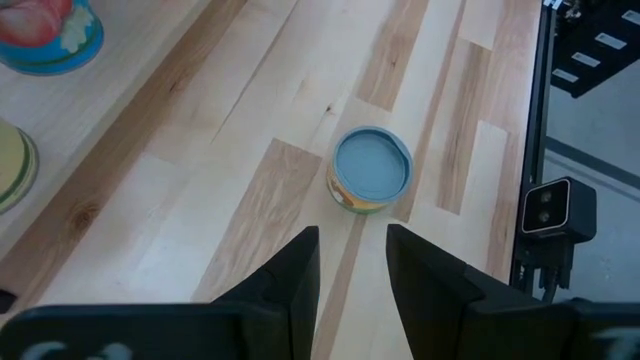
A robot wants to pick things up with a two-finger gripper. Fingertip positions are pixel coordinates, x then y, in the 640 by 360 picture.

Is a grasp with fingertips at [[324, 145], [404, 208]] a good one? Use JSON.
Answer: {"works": true}

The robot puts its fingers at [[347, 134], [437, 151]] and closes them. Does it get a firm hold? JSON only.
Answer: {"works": false, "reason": "slips"}

